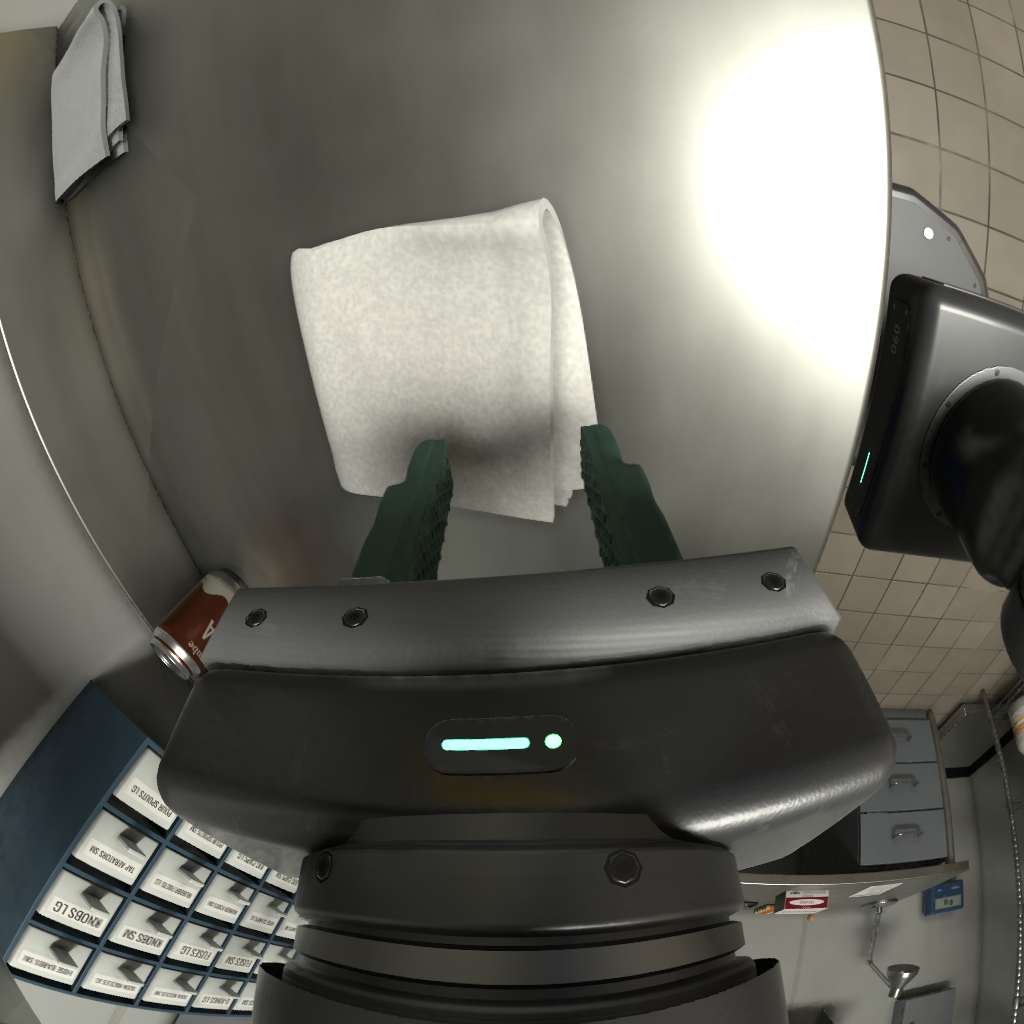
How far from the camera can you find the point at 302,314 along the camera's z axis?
203 millimetres

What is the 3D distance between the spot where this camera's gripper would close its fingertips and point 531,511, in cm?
6.6

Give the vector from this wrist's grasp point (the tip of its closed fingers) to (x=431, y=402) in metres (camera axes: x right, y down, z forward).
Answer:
(-0.039, -0.031, 0.047)

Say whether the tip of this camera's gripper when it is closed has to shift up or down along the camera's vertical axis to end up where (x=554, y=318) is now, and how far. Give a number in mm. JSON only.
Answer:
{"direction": "up", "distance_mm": 57}

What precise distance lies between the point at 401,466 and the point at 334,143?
174 millimetres

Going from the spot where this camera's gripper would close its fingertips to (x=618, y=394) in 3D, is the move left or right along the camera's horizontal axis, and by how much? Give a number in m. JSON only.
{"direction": "right", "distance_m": 0.046}

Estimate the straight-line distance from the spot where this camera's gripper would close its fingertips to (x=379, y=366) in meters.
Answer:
0.093

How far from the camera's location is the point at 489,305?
17.3 cm

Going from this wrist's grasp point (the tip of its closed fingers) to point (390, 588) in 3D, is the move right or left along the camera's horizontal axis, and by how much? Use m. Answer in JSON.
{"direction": "left", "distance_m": 0.022}

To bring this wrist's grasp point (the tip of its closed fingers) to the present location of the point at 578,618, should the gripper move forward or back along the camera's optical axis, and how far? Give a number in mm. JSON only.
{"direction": "back", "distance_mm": 94}

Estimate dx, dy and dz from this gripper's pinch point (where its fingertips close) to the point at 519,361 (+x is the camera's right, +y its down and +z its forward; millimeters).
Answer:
(2, -42, 19)

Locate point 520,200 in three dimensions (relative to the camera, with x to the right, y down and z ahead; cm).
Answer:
(0.3, -12.8, 16.0)

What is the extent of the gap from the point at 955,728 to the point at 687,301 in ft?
7.737

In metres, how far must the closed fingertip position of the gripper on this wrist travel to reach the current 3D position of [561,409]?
0.045

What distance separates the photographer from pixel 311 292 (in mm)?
191

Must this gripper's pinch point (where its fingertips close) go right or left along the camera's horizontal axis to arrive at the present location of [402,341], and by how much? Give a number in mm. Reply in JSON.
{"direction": "left", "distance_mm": 50}

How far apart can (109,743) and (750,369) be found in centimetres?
56.3

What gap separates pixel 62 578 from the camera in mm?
313

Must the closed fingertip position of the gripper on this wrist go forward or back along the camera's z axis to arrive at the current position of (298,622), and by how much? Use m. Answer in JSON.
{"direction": "back", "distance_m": 0.089}

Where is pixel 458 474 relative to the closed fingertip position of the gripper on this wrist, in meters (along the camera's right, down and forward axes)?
(-0.028, 0.001, 0.065)
